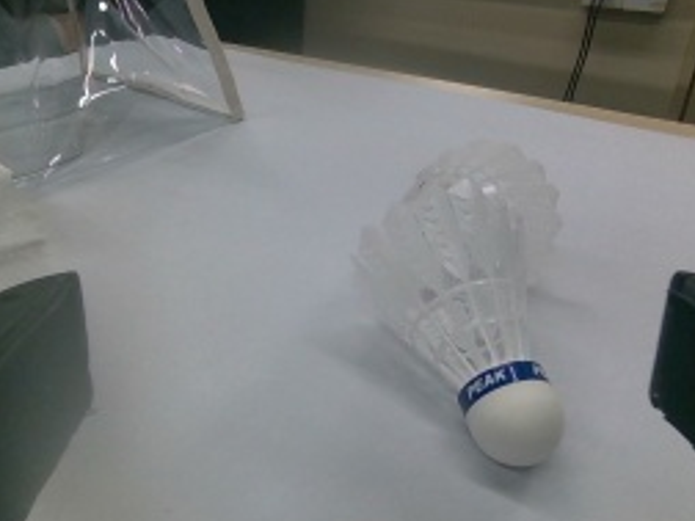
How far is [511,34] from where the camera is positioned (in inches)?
60.91

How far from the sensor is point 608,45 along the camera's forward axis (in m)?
1.442

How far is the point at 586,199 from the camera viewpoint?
1.053 ft

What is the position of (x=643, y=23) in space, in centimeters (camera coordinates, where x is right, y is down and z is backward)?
(67.0, -53.8, -137.9)

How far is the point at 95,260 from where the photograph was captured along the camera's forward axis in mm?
261

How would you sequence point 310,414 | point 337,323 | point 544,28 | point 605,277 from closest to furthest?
point 310,414, point 337,323, point 605,277, point 544,28

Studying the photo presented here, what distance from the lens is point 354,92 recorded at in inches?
19.05

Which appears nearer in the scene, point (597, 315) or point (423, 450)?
point (423, 450)

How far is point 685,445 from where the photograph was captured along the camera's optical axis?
179mm

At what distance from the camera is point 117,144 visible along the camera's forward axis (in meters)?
0.381

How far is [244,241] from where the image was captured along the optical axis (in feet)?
0.910

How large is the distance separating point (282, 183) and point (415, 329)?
0.552 ft

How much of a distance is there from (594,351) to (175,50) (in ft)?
1.056

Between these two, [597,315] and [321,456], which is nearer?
[321,456]

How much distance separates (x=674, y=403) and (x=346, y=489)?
0.312 feet

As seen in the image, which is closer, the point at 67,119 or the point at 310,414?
the point at 310,414

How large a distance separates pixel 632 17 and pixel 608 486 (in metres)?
1.487

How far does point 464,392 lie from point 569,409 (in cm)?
4.3

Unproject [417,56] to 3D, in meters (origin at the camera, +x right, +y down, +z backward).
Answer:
(0.199, -0.583, -1.716)

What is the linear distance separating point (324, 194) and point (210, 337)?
5.02 inches

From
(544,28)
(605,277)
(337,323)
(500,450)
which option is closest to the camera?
(500,450)

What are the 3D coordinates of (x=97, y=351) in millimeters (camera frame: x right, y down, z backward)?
(-89, 32, -208)

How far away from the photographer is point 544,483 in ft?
0.546
